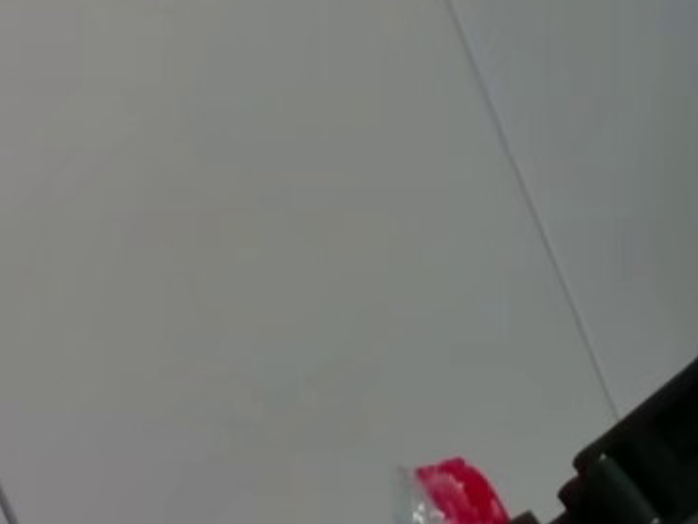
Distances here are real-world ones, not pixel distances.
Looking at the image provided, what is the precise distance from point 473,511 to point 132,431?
235mm

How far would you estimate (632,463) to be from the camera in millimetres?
210

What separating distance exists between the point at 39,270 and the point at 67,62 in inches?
3.49

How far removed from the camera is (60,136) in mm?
447

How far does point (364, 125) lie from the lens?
1.889 ft

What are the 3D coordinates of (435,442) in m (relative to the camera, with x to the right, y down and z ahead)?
(0.041, 0.086, 0.558)

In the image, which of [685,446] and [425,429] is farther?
[425,429]

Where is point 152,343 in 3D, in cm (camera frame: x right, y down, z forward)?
(-7.8, 3.2, 45.5)

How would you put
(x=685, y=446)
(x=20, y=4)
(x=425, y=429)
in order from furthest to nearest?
(x=425, y=429)
(x=20, y=4)
(x=685, y=446)

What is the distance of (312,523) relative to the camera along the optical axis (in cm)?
49.3

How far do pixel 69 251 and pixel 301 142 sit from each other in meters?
0.143

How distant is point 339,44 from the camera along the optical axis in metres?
0.577

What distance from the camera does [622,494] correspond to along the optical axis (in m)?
0.209

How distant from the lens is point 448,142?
62.0 cm

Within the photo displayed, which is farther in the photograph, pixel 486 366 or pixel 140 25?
pixel 486 366

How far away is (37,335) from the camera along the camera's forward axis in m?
0.419

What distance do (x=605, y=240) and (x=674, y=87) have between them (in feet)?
0.513

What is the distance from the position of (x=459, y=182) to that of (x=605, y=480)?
417 mm

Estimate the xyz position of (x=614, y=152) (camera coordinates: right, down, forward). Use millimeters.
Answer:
(160, -66, 730)

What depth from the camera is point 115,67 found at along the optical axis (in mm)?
475

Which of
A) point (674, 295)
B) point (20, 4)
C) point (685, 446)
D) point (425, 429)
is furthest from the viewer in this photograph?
point (674, 295)

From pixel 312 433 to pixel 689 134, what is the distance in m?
0.411

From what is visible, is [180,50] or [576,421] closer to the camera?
[180,50]
